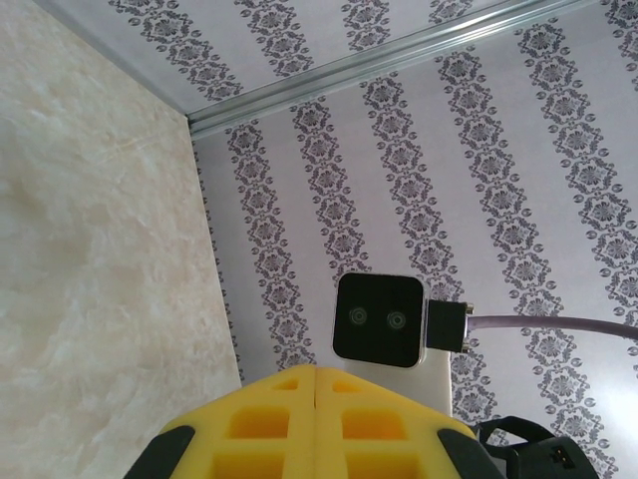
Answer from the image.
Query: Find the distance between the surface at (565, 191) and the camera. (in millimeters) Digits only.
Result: 614
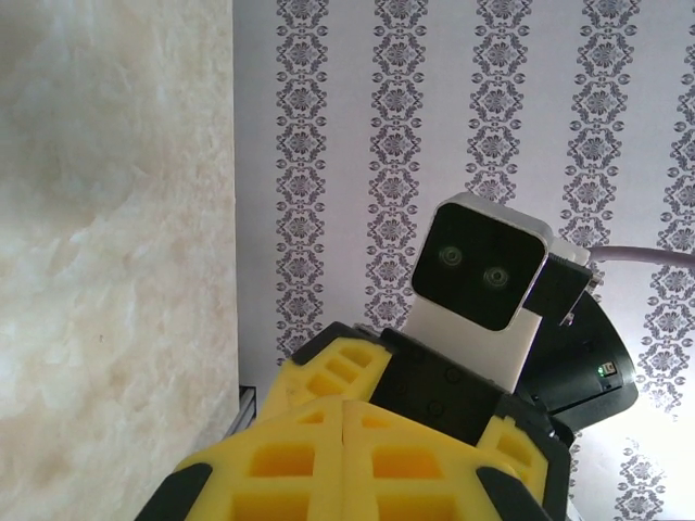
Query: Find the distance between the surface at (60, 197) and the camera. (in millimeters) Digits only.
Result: 234
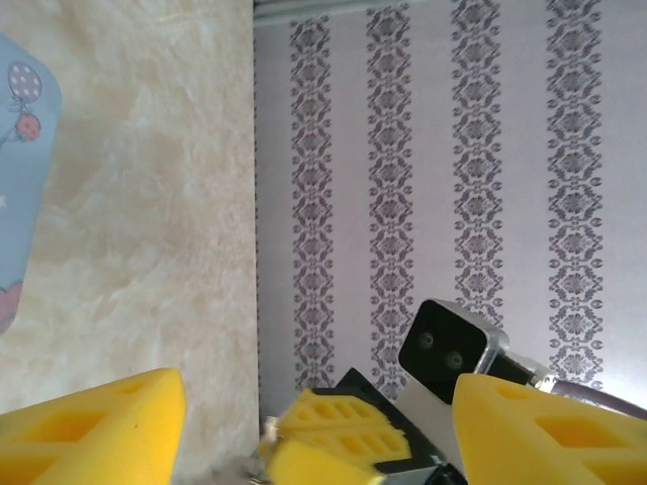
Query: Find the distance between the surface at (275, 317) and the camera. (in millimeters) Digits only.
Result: 699
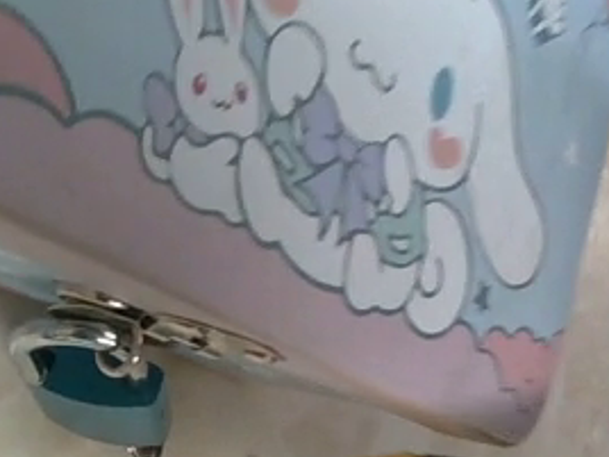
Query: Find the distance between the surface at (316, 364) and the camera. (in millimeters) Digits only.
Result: 124
